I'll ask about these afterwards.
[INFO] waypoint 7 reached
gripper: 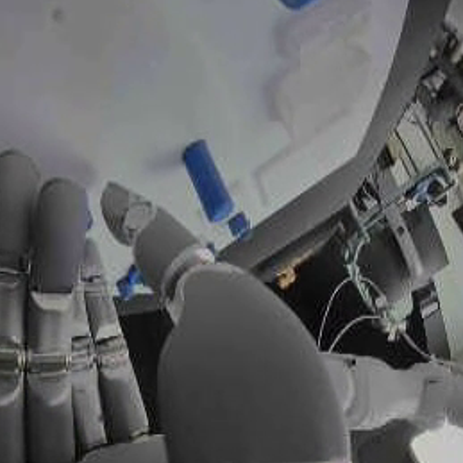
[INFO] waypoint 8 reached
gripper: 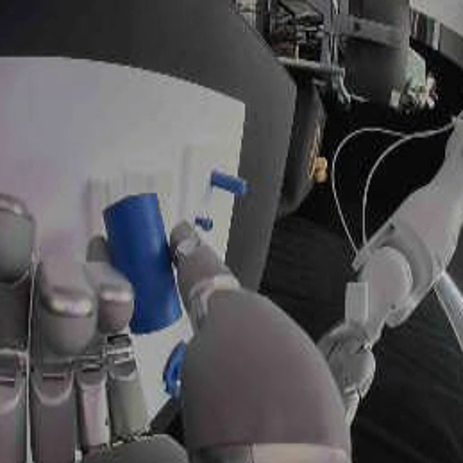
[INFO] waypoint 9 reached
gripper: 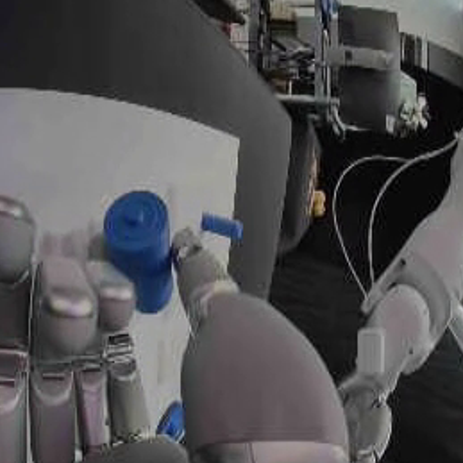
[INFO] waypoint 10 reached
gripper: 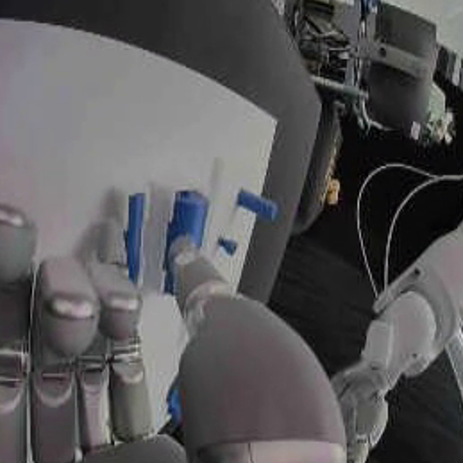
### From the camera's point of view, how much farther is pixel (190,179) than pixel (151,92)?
2.3 in

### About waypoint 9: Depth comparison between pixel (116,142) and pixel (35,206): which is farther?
Pixel (116,142)

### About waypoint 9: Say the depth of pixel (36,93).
3.6 in

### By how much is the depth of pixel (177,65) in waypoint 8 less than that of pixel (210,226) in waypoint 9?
1.8 in

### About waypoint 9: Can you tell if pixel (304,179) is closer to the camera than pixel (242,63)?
No

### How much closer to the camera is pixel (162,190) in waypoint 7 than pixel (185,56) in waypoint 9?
1.7 in

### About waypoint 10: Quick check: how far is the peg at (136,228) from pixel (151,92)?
2.6 in

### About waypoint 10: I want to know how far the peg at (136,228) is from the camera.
5.2 in

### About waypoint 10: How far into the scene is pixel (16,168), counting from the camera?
2.8 in

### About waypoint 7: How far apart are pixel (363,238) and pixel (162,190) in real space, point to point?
54.1 in

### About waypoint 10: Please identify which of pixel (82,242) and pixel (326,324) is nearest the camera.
Pixel (82,242)

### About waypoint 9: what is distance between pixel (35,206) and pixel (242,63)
12.6 in

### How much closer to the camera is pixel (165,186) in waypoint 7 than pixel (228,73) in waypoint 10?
1.6 in

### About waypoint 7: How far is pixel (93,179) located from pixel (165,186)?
2.3 in

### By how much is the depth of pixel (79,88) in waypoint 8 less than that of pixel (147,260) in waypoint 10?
1.8 in

